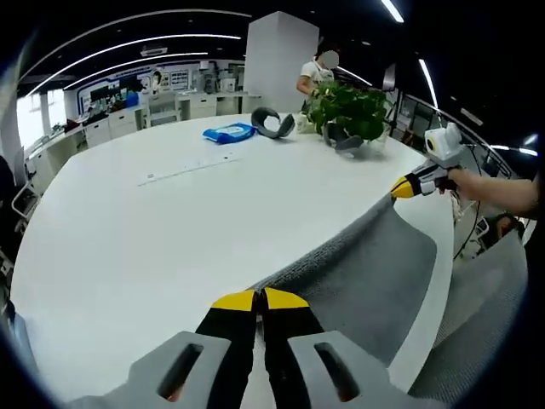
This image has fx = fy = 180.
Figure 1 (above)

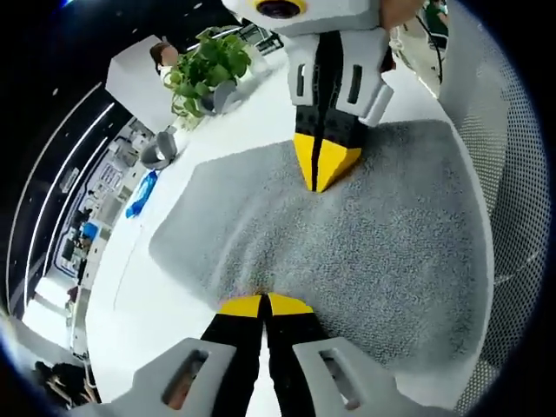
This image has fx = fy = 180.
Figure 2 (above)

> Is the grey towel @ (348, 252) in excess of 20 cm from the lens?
no
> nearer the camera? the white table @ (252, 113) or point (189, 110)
the white table @ (252, 113)
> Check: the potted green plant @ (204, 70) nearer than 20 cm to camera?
no
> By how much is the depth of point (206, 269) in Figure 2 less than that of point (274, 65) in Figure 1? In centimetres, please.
224.7 cm
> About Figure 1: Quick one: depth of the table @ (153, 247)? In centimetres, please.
approximately 21.5 cm
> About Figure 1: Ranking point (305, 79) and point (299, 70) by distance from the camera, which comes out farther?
point (299, 70)
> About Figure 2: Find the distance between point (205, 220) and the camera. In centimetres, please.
approximately 19.8 cm
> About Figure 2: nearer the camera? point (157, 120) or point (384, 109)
point (384, 109)
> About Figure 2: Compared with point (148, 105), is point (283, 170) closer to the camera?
yes
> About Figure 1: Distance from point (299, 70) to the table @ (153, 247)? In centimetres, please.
approximately 365.3 cm
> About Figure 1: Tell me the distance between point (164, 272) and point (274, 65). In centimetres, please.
approximately 338.6 cm
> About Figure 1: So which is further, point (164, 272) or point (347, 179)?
point (347, 179)
